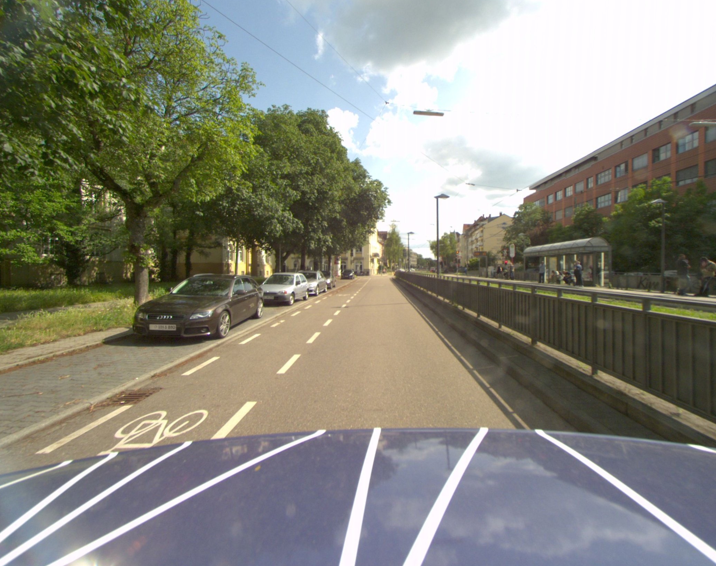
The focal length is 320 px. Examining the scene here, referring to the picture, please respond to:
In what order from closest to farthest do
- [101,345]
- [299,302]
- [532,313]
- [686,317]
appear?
[532,313] < [101,345] < [686,317] < [299,302]

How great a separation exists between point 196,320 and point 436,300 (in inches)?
365

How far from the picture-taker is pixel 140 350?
6994 mm

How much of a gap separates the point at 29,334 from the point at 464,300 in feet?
35.9

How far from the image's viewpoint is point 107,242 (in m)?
27.0

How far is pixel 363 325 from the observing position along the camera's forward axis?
30.6 feet

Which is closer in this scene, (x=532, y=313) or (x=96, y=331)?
(x=532, y=313)

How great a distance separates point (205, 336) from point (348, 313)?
5.40 m

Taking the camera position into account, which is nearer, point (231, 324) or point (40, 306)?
point (231, 324)

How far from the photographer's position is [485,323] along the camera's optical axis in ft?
23.2

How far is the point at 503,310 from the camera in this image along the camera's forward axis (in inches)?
237

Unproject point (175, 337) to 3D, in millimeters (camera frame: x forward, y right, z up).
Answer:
(6703, -3650, -1085)

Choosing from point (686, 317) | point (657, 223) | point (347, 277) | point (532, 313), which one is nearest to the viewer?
point (532, 313)

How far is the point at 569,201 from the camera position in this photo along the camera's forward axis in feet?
203

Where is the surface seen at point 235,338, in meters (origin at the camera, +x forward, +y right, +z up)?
(8.30, -3.07, -1.39)

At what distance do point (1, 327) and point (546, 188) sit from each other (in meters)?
85.4

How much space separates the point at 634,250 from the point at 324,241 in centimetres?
3016

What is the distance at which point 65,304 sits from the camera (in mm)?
12341

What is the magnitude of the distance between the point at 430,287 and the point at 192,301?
1047cm

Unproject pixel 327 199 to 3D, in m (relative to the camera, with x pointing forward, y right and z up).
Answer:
(22.35, -2.07, 5.95)

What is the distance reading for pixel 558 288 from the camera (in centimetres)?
1953

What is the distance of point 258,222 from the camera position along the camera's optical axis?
16.4m

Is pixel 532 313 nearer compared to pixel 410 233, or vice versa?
pixel 532 313
